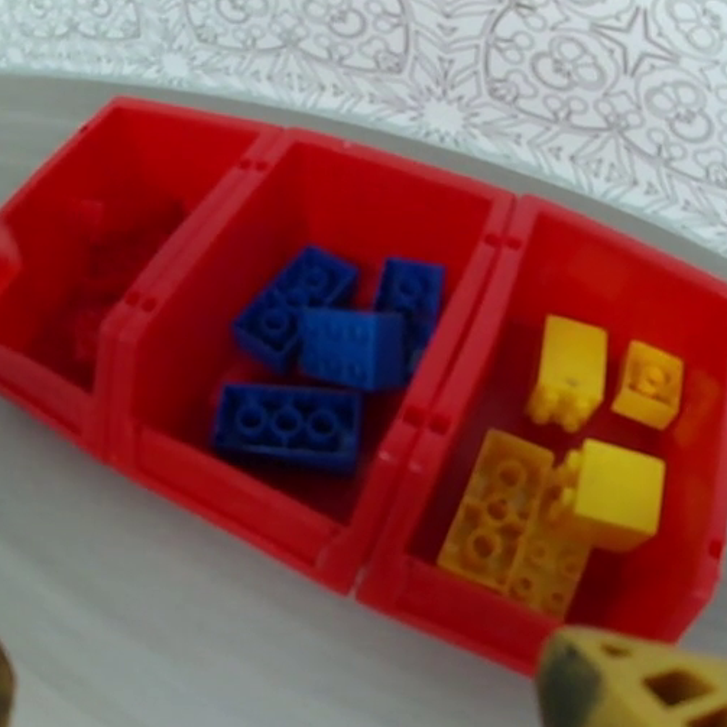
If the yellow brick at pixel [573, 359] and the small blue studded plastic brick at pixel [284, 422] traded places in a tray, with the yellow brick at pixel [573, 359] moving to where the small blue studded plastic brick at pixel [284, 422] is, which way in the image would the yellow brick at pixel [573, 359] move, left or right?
Left.

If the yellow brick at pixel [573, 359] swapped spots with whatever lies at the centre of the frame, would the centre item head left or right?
Right.

